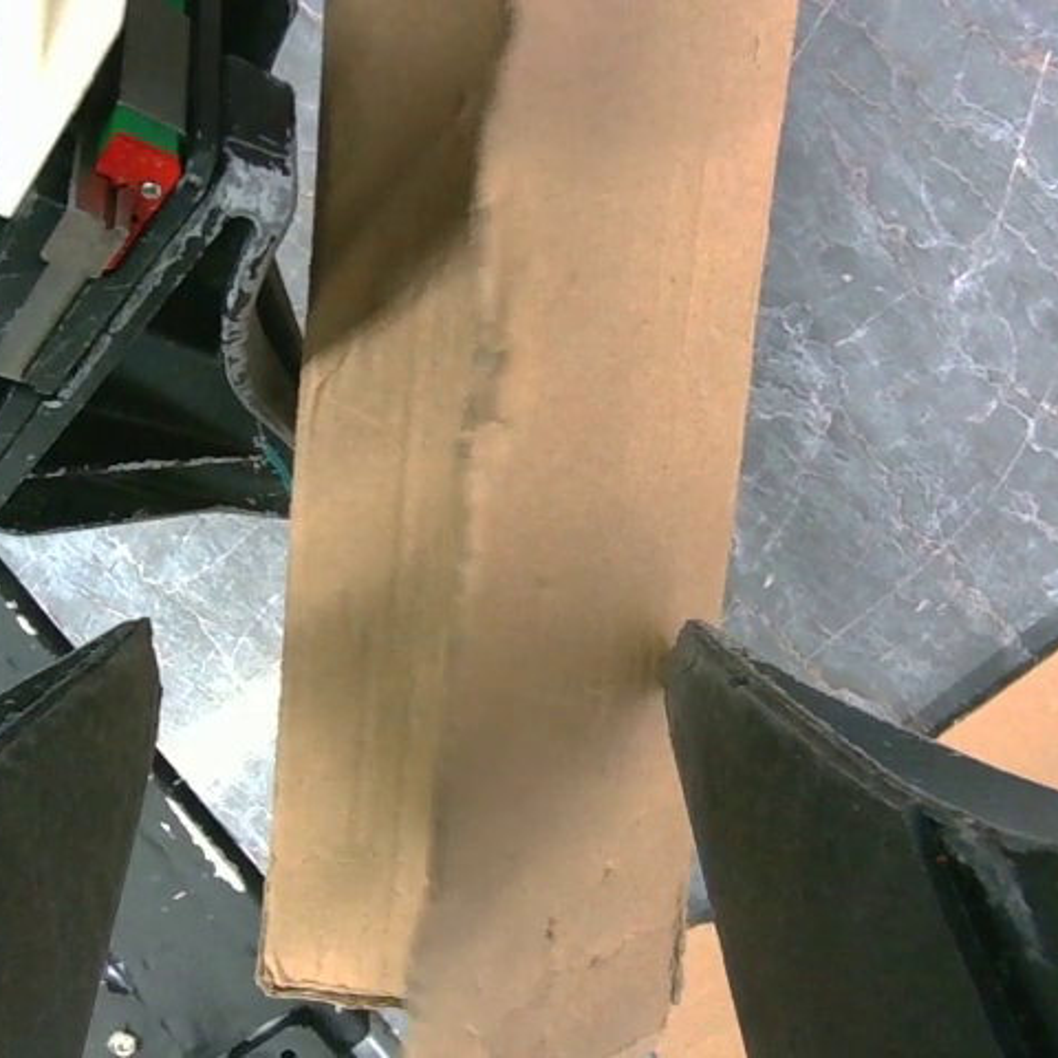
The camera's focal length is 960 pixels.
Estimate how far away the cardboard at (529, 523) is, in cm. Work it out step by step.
Actual size ≈ 7.1 cm
Edges: (294, 507), (727, 537)
Size in pixels = √((727 − 294)² + (537 − 507)²) = 434 px
Distance = focal length × actual size ÷ size in pixels = 960 × 7.1 ÷ 434 = 15.7 cm
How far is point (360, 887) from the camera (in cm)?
16.3
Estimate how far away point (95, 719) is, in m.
0.12
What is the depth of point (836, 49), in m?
0.32
